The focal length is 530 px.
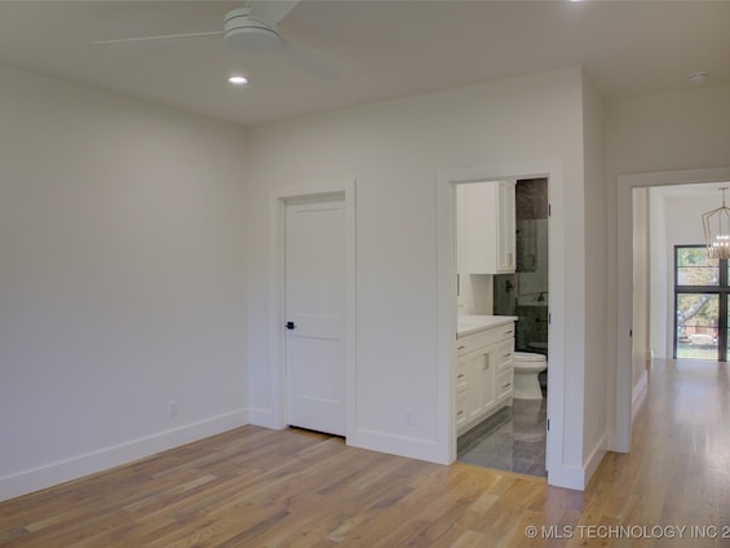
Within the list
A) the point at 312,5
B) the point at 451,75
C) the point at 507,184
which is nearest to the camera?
the point at 312,5

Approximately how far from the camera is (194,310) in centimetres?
440

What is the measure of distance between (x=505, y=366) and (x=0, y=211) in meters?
4.53

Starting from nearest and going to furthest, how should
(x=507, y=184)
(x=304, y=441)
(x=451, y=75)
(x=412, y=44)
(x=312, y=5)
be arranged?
(x=312, y=5), (x=412, y=44), (x=451, y=75), (x=304, y=441), (x=507, y=184)

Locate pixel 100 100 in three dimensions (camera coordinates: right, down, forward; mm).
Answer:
(-1906, -1251, 3732)

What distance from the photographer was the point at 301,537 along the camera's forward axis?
2.79 m

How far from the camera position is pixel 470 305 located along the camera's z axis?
19.7 feet

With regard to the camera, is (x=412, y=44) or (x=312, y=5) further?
(x=412, y=44)

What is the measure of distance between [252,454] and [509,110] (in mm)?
3150

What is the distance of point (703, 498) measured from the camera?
334 centimetres

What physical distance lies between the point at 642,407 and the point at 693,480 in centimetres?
217

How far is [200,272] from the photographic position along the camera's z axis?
4464mm

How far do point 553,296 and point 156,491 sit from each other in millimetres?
2856

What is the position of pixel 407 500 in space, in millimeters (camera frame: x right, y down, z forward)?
(259, 1386, 3240)

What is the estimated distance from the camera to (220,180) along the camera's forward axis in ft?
15.2

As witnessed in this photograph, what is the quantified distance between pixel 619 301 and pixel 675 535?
6.01 ft

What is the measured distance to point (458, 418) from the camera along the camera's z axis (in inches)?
172

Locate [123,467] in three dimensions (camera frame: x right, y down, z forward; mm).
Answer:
(-1759, 1405, 3781)

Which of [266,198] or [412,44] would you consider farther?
[266,198]

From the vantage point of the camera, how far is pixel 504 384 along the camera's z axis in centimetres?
542

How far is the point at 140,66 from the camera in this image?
10.8ft

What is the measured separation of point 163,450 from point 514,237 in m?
4.37
